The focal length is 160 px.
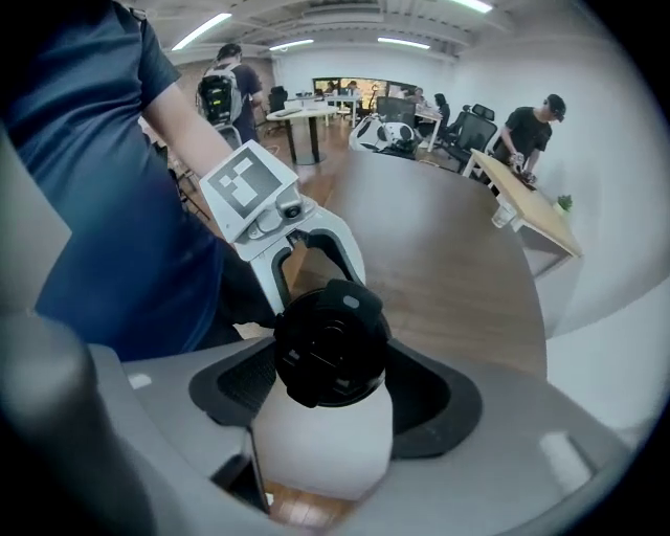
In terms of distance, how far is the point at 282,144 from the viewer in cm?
244.6

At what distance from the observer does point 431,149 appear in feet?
7.54

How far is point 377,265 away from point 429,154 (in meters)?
3.16

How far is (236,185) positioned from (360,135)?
1569 mm

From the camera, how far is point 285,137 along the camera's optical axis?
266.0cm

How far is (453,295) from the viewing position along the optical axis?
31.7 cm

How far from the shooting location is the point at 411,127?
1253mm

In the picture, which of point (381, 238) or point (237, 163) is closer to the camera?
point (237, 163)

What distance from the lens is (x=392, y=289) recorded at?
0.33m

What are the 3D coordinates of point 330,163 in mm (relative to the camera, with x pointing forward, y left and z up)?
(1955, 48, 1342)

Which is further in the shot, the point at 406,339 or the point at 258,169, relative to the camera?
the point at 406,339

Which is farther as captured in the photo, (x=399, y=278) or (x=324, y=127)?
(x=324, y=127)

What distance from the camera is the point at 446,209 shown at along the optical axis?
470mm

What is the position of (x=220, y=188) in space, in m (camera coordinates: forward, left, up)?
(0.119, 0.105, 0.067)

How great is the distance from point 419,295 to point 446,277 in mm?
99

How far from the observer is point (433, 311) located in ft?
0.99

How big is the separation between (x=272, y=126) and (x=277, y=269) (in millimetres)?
4505
